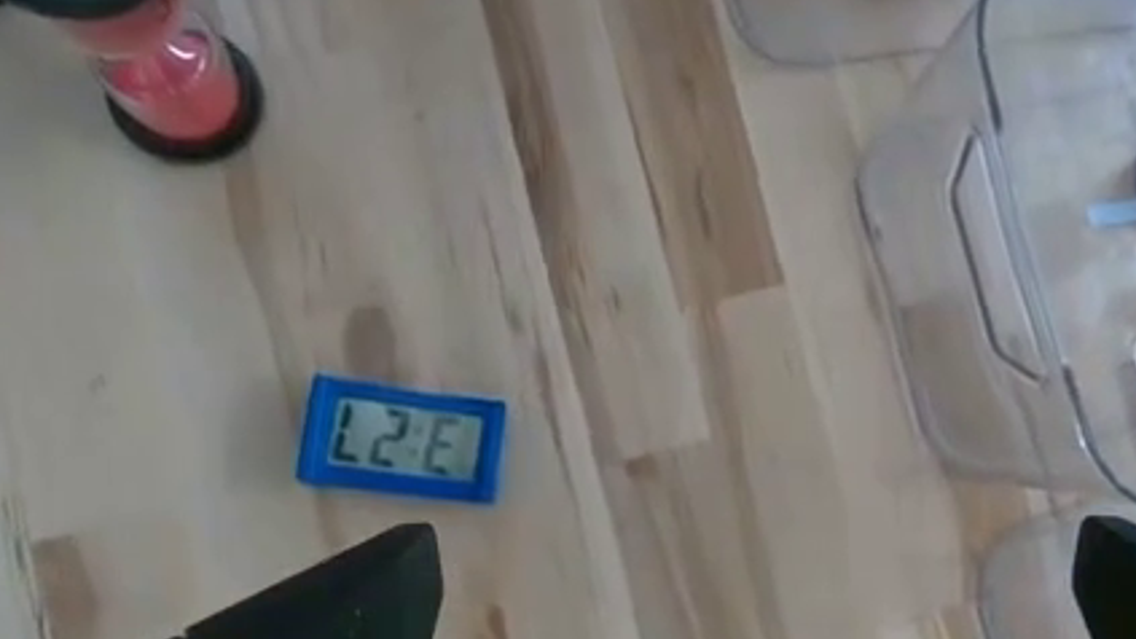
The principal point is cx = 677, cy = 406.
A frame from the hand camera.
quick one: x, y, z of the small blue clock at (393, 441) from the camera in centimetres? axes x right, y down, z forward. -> (-9.8, 1.3, 28.4)
